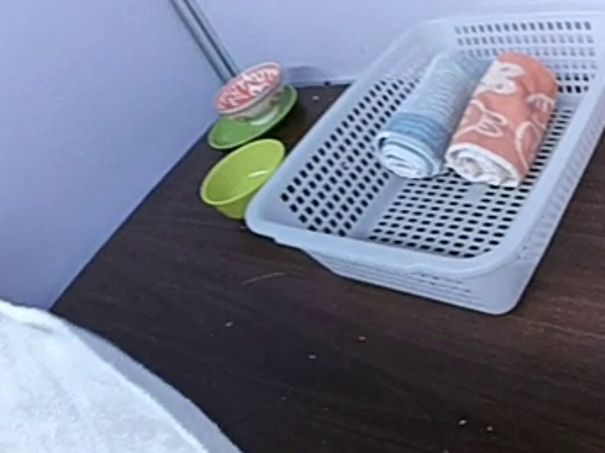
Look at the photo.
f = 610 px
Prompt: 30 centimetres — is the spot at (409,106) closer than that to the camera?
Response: No

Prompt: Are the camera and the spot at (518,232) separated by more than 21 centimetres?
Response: Yes

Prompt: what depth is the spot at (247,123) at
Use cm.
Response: It's about 90.4 centimetres away.

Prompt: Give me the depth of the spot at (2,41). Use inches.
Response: Looks like 30.9 inches.

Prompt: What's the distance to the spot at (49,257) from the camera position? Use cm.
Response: Maybe 86.9 centimetres.

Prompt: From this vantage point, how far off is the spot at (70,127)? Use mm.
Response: Its depth is about 881 millimetres.

